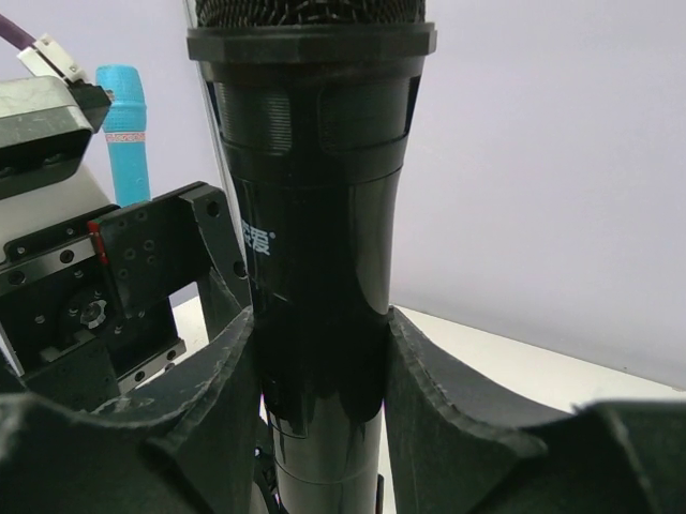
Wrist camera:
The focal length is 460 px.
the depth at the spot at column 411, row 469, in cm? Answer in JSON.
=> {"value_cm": 9}
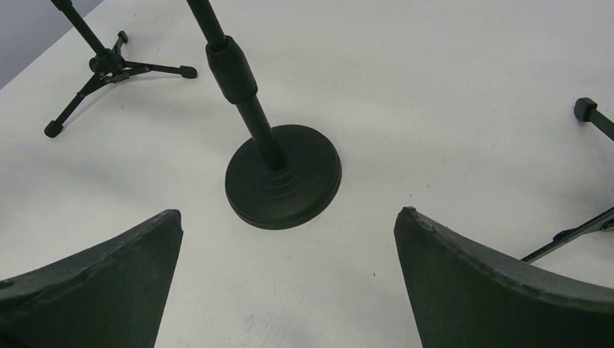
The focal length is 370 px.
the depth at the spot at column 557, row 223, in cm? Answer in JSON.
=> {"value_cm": 27}
